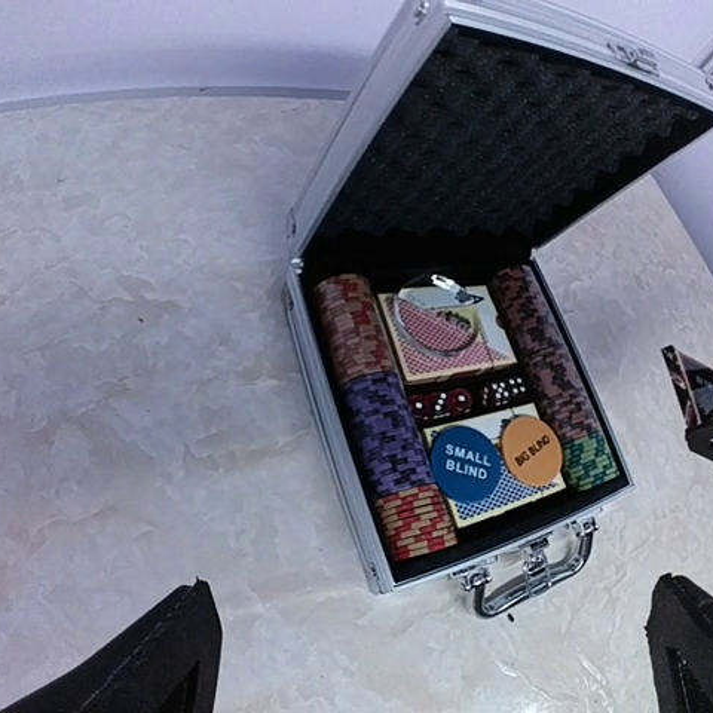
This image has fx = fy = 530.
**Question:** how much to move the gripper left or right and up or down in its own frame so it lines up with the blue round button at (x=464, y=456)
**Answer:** 2.4 cm right and 10.7 cm down

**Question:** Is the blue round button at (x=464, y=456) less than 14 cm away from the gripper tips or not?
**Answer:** No

